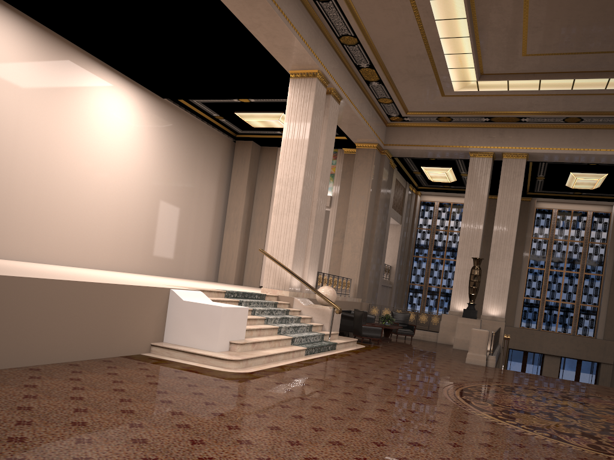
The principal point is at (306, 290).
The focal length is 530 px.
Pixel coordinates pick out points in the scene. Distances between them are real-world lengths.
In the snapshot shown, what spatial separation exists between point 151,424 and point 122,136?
12.4 m

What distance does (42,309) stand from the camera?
5823 mm

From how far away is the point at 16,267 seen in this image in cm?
802

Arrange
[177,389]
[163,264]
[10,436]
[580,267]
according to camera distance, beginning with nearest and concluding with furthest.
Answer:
[10,436]
[177,389]
[163,264]
[580,267]

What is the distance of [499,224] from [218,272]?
10218 millimetres

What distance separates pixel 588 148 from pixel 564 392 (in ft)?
32.2

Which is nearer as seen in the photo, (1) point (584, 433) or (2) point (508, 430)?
(2) point (508, 430)

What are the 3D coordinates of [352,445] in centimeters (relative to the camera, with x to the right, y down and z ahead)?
(37, 128, 436)

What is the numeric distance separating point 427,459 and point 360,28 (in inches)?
420

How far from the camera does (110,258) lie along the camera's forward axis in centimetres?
1483

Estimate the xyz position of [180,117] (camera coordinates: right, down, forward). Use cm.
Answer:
(-404, -556, 1692)

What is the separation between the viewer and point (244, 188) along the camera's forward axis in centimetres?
1959

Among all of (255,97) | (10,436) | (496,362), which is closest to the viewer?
(10,436)

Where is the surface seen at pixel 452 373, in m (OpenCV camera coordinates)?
(2.73, 1.56, 9.91)

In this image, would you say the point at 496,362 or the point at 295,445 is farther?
the point at 496,362

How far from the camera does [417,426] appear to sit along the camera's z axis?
17.5 ft

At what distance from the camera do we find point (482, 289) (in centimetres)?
2342

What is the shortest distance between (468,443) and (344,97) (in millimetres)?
11244

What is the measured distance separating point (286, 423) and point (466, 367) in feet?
24.2

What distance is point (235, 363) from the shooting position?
7257 mm

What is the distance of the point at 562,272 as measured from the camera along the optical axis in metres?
22.9

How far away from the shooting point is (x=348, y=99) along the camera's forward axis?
47.1ft

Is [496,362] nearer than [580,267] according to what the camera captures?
Yes
